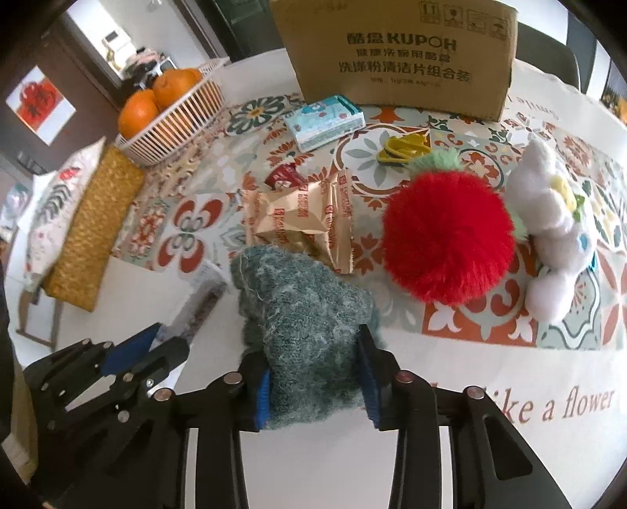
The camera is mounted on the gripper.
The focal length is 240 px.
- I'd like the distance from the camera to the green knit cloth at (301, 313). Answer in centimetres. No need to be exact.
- Depth: 9 cm.
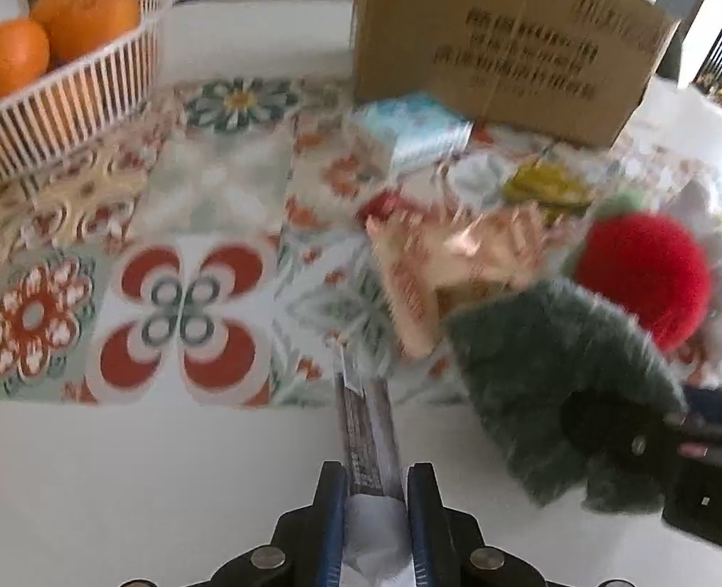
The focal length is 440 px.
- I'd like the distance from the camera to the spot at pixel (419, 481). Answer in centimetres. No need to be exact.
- Depth: 10 cm.
